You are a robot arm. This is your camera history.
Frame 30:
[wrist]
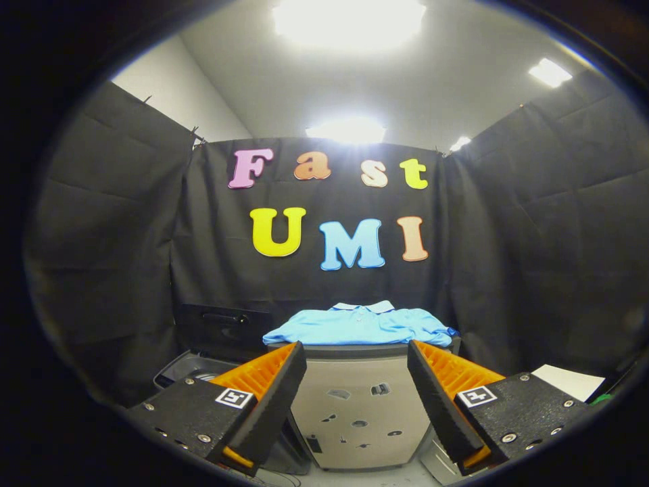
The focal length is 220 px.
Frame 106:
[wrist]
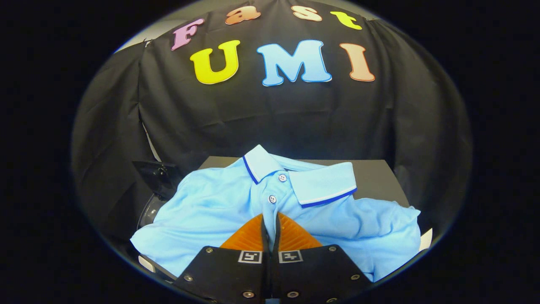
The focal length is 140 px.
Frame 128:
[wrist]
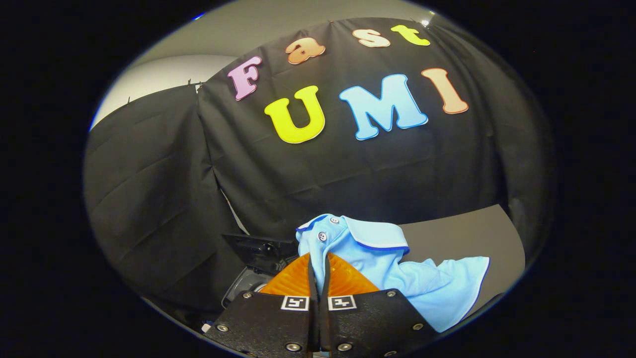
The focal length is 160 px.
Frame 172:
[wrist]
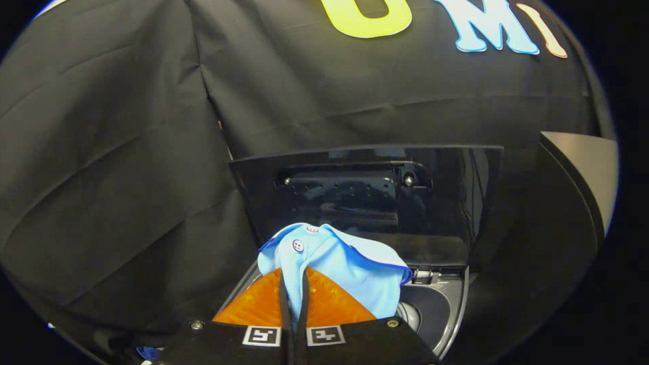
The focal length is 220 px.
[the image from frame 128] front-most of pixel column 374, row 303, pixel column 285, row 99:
Pixel column 374, row 303.
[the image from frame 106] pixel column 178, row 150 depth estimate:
31.9 in.
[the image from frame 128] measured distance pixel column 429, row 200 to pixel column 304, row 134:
30.7 in.
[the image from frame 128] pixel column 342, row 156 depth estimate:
31.4 in.
